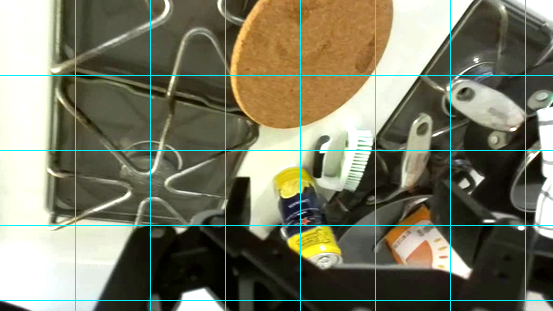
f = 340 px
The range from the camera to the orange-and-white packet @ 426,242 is 50 centimetres.
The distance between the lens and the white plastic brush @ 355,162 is 44 centimetres.
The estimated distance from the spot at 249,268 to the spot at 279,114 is 28 centimetres.
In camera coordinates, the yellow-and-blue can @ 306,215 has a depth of 40 centimetres.
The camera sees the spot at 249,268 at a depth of 9 centimetres.
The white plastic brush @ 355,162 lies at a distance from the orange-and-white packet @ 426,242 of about 18 centimetres.
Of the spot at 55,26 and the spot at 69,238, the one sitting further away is the spot at 69,238.
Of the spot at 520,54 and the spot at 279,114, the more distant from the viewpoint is the spot at 520,54.
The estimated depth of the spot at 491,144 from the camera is 39 centimetres.
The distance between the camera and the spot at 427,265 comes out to 49 centimetres.
